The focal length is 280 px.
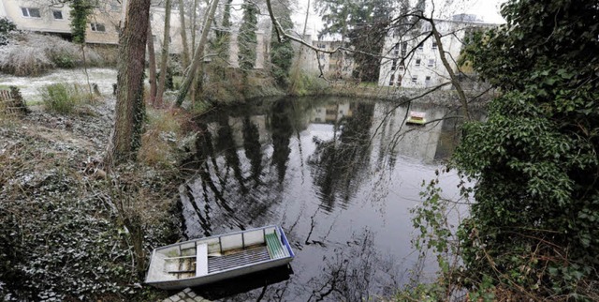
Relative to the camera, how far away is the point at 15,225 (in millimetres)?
6297

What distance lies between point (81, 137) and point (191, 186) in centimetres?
428

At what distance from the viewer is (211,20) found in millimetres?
14797

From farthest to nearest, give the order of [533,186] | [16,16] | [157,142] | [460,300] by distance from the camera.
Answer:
[16,16] → [157,142] → [460,300] → [533,186]

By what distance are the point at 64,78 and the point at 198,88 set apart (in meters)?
8.33

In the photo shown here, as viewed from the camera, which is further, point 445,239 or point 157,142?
point 157,142

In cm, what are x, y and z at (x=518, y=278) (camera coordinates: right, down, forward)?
(307, 177, 392)

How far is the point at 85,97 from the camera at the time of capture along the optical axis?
13.6 metres

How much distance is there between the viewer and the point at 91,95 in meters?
14.0

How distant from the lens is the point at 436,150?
17.3m

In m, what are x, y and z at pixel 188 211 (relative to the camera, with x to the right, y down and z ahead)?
(-3.92, 2.13, 9.89)

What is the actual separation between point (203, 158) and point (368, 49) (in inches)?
408

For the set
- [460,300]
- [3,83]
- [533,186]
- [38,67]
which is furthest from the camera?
[38,67]

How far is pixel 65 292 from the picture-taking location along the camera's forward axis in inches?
222

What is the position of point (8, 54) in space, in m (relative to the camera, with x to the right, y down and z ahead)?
(-18.11, -5.98, 17.45)

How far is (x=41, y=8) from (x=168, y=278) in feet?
90.8

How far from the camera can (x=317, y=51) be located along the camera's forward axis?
6.00m

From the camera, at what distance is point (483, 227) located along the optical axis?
16.1 feet

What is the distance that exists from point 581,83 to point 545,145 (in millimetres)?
978

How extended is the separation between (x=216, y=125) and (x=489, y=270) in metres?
18.2

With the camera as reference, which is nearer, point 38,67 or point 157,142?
point 157,142

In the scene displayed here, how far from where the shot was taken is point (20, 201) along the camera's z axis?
6.40 m

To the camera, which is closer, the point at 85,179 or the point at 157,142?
the point at 85,179
